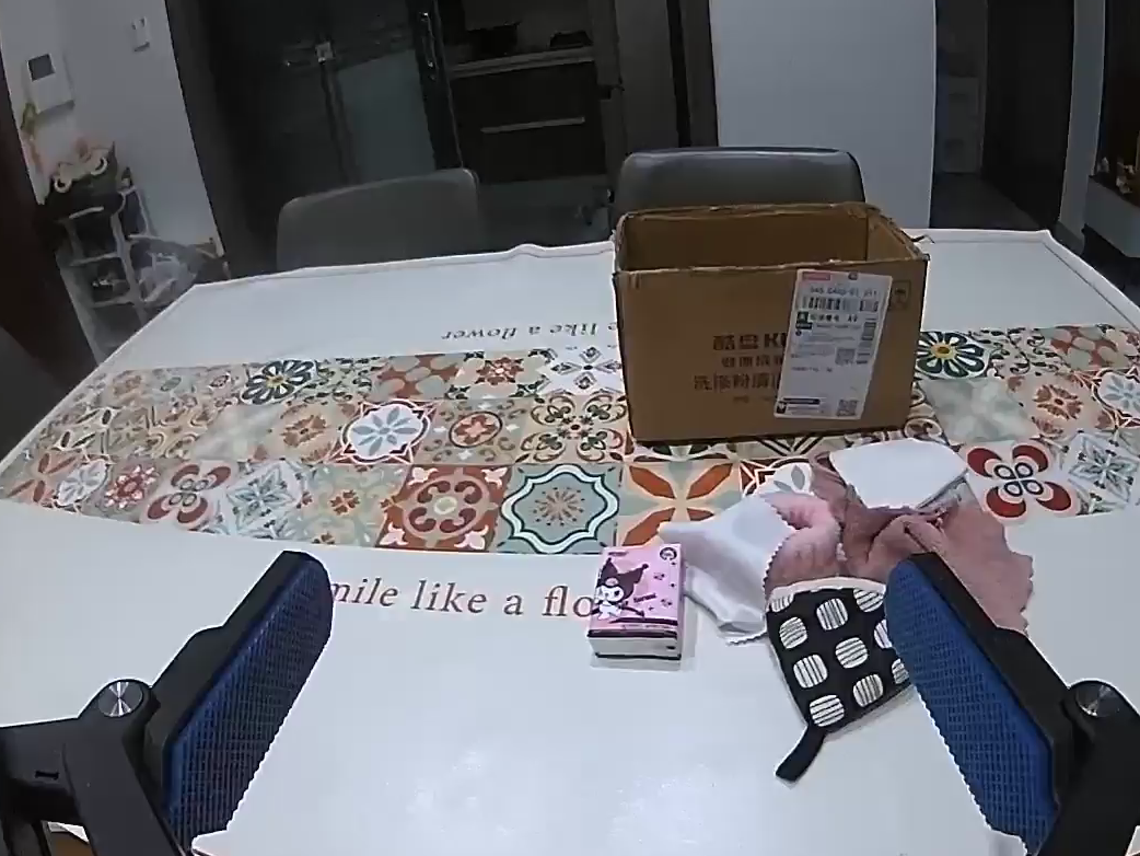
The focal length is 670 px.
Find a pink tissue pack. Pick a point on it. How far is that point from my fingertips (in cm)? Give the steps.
Where the fingertips would meet: at (606, 542), depth ≈ 13.1 cm
Pink tissue pack: at (637, 598), depth ≈ 38.0 cm
Forward = object depth − fingertip depth = 38.0 − 13.1 = 24.9 cm
Right of the fingertips ≈ 1.7 cm
Down from the fingertips ≈ 10.1 cm
Total distance = √(forward² + right² + down²) = √(24.9² + 1.7² + 10.1²) = 26.9 cm
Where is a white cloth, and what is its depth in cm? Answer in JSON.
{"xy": [728, 553], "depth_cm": 38.2}
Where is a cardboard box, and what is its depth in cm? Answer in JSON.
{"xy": [746, 311], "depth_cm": 47.6}
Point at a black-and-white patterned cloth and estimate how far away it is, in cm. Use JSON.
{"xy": [825, 627], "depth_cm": 33.3}
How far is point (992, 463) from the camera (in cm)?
47.3
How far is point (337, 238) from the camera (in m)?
1.011
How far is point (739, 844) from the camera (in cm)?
26.6
